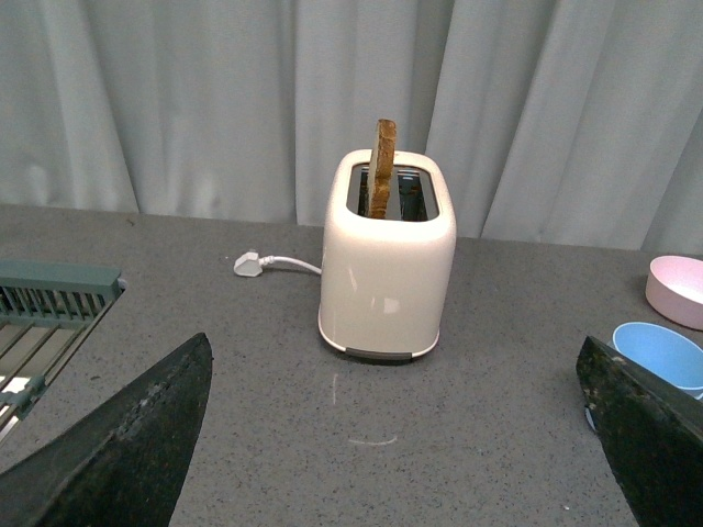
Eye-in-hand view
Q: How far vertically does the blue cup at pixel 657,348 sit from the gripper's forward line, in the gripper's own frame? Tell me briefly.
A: Jog 209 mm down.
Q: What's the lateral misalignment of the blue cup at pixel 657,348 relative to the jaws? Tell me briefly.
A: About 286 mm to the right, I think.
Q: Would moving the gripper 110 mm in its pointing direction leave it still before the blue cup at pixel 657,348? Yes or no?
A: yes
